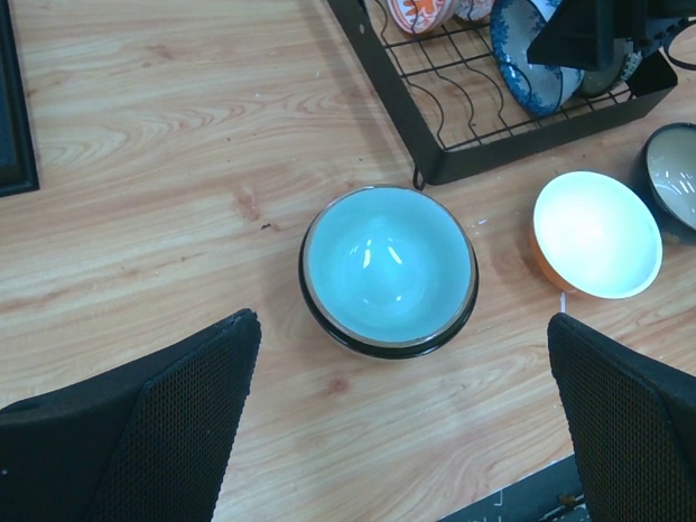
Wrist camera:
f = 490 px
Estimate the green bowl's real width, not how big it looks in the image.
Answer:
Around 0.124 metres, I'd say.
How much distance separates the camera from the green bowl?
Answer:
I'd estimate 0.375 metres.
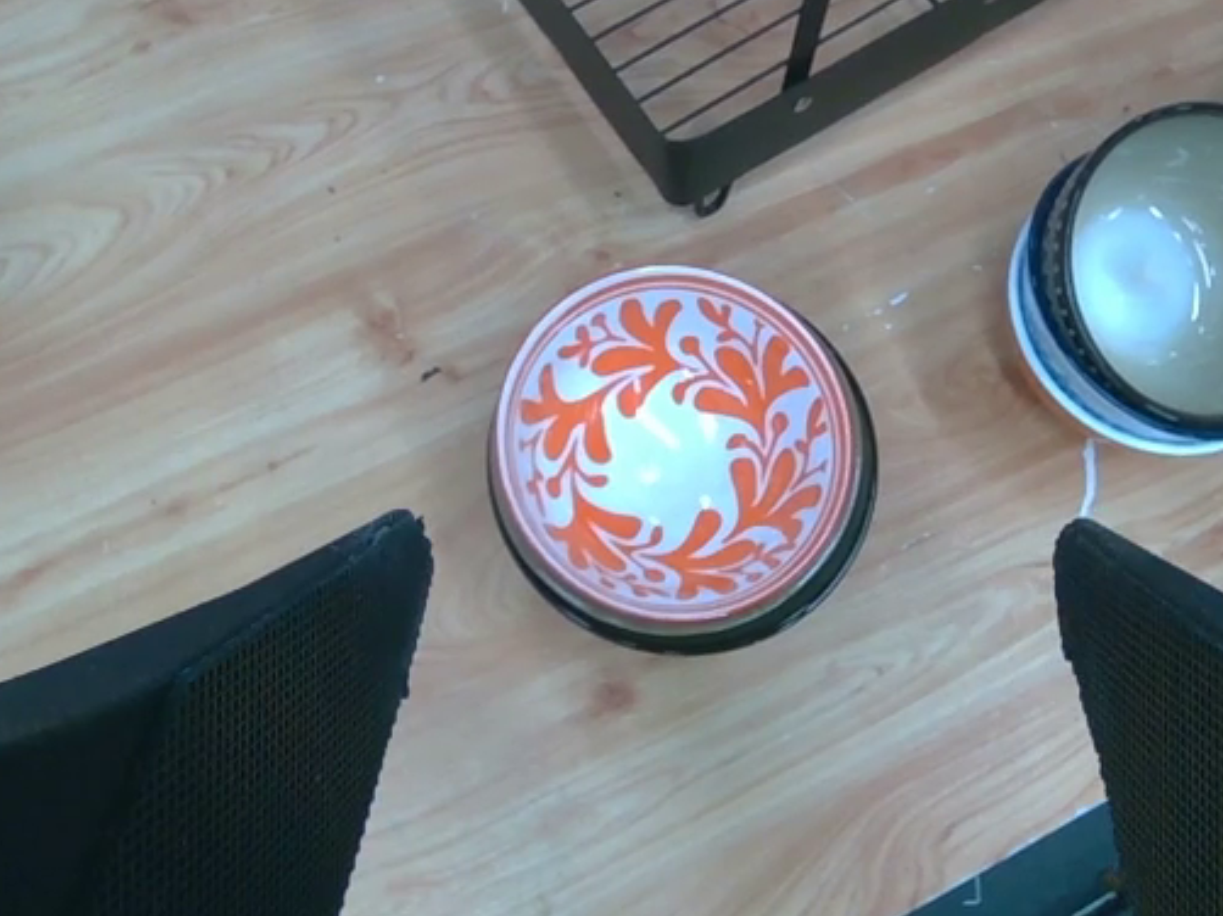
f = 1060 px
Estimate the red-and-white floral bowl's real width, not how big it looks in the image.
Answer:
Around 0.126 metres, I'd say.
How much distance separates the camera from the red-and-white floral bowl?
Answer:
I'd estimate 0.377 metres.
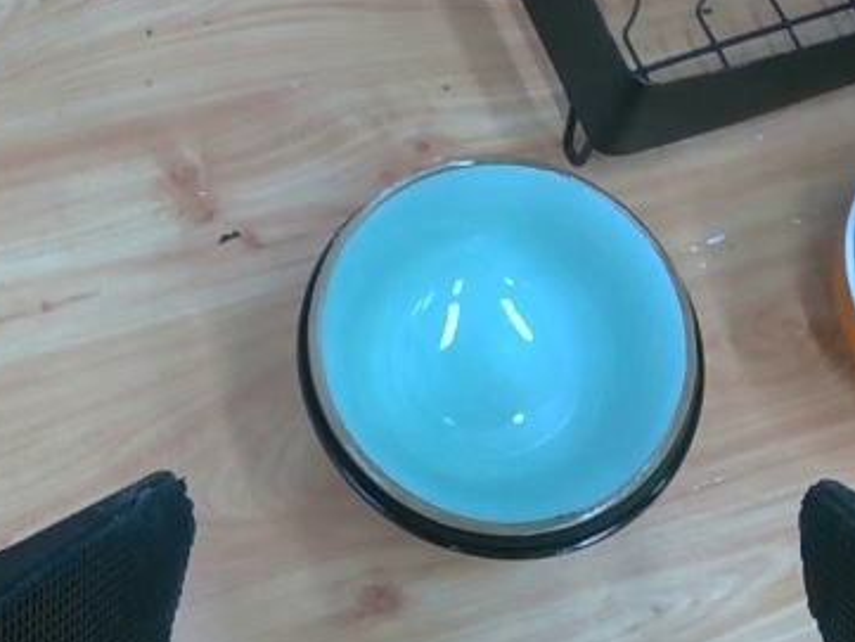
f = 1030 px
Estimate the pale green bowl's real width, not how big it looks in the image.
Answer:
Around 0.124 metres, I'd say.
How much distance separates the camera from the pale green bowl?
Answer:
I'd estimate 0.348 metres.
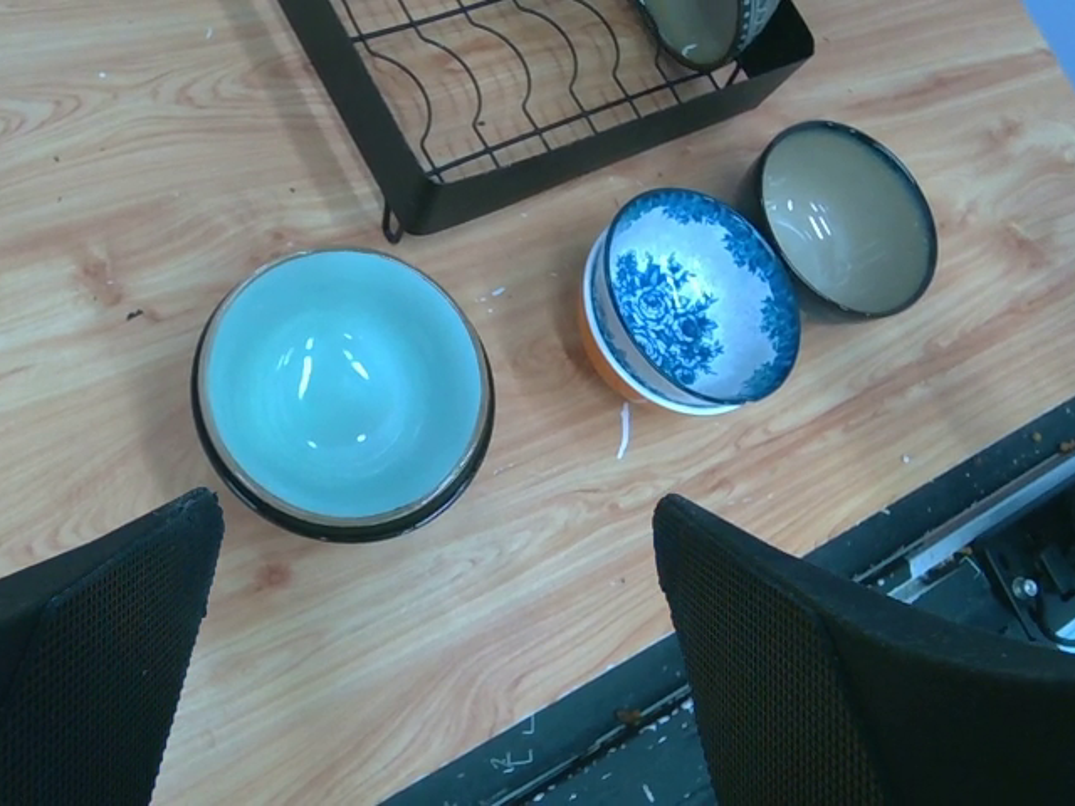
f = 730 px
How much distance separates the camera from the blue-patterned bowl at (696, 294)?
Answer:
I'd estimate 0.412 metres.
